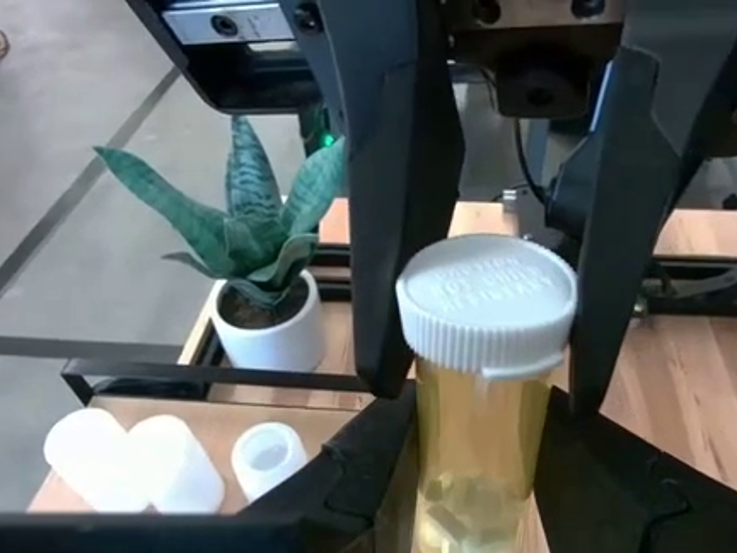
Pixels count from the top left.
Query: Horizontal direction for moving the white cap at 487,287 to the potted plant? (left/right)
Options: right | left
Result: left
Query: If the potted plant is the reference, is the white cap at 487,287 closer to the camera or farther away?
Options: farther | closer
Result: closer
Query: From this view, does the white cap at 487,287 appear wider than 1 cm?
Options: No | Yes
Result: Yes
